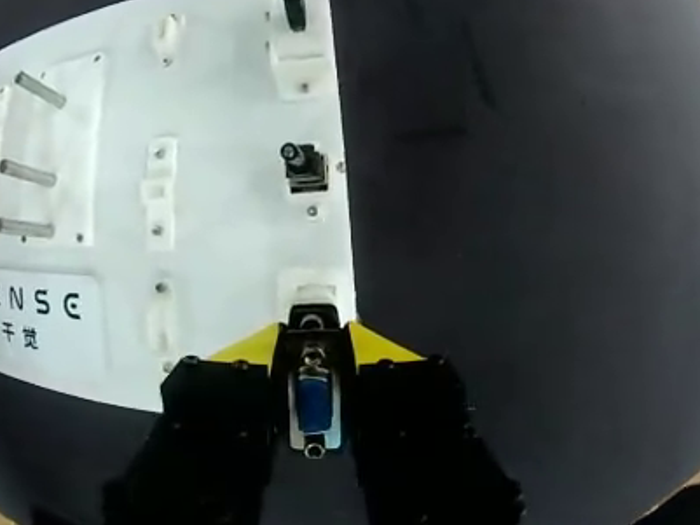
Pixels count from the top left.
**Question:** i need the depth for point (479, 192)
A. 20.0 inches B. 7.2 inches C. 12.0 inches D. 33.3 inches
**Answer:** B

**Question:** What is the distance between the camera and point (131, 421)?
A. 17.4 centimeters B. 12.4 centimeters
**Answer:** A

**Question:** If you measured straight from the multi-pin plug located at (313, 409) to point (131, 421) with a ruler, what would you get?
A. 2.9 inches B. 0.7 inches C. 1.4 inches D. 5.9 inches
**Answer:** D

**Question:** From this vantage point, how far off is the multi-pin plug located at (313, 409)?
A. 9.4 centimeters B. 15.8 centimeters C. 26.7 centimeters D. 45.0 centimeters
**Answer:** A

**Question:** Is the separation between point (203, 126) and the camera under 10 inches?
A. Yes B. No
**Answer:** A

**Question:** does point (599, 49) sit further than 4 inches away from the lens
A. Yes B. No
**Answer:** A

